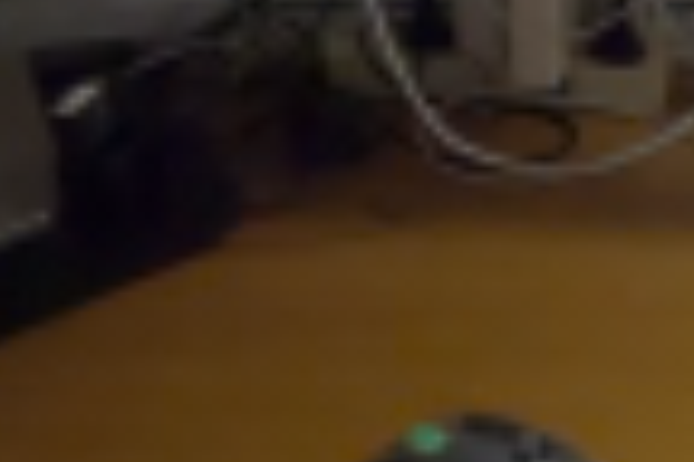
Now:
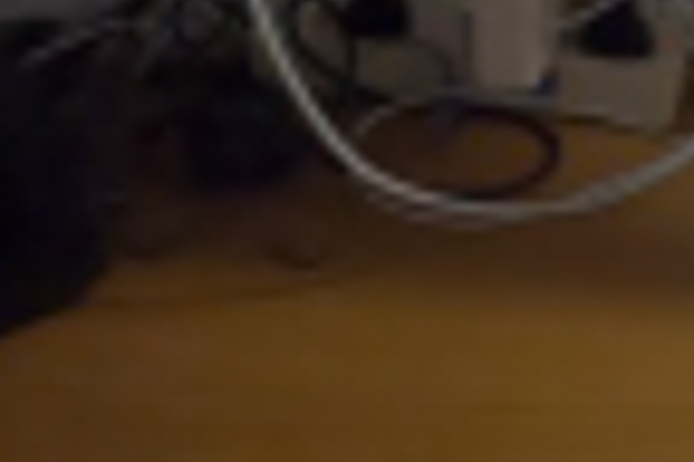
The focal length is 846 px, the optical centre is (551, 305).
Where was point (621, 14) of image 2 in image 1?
[620, 30]
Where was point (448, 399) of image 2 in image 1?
[509, 294]
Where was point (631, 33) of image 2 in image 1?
[628, 45]
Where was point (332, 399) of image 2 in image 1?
[427, 297]
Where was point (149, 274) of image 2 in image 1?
[272, 225]
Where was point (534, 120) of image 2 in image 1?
[554, 113]
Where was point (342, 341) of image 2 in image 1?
[429, 262]
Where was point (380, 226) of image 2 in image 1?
[446, 188]
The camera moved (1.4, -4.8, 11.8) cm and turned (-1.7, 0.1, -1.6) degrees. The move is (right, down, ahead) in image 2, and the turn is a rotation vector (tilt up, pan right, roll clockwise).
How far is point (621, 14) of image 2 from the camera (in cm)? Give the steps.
In image 1: (620, 30)
Lens distortion: too large to triangulate
Estimated depth ≈ 40.6 cm
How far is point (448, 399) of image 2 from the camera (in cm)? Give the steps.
In image 1: (509, 294)
Lens distortion: small
With the camera's turn undone = (509, 294) rotated by (1.7, -0.1, 1.6) degrees = (508, 268)
Disparity in y = 268 - 399 = -131 px
Pixels from centre = 268 - 305 = -37 px
Depth = (focal length * move down - pixels from centre * move ahead) / disparity = (846 * (-4.8) - (-37) * 11.8) / (-131) = (-4060.8 - (-436.6)) / (-131) = -3624.2 / (-131) = 27.7 cm
